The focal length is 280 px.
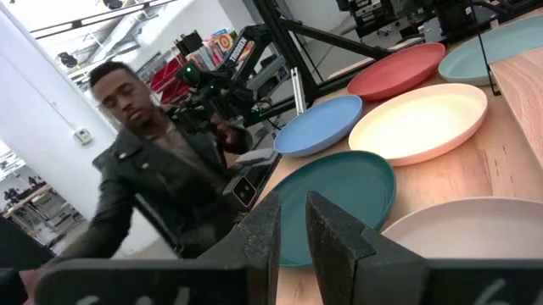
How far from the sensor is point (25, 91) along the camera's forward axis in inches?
67.28

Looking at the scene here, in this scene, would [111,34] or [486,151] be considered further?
[111,34]

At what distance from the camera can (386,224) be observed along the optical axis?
0.296 m

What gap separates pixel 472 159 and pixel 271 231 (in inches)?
12.52

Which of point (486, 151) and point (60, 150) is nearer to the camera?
point (486, 151)

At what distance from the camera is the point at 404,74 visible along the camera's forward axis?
553 millimetres

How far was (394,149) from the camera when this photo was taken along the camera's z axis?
0.390 m

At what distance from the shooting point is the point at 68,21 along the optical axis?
2.698 metres

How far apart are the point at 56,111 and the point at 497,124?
2.221 meters

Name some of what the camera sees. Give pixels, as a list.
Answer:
- person (145, 169)

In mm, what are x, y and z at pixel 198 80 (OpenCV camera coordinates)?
(-212, -216, 823)

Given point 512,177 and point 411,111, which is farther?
point 411,111

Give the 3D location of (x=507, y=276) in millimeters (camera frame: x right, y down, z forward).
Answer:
(32, 17, 37)

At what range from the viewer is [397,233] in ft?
0.875

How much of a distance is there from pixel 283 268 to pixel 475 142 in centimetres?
26.6

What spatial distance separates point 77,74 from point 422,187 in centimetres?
331.0

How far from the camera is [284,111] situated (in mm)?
812

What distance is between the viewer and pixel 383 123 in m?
0.463
